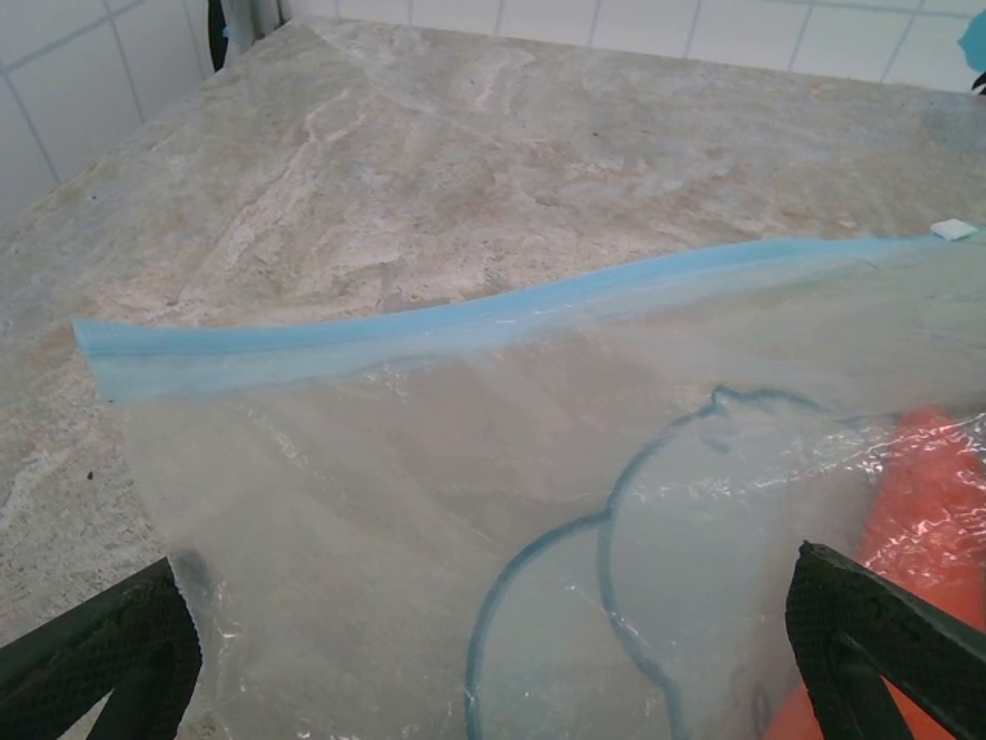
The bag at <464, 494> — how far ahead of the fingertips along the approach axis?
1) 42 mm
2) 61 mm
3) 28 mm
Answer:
2
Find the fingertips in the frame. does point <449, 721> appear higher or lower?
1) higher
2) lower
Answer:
2
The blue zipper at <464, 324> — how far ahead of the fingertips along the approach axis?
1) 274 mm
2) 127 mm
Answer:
2
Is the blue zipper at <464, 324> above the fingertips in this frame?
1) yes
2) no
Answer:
1
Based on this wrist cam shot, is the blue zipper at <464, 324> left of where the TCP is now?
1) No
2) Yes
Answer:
2
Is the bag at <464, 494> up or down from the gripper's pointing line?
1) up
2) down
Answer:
2
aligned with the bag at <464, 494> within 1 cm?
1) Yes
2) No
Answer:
2
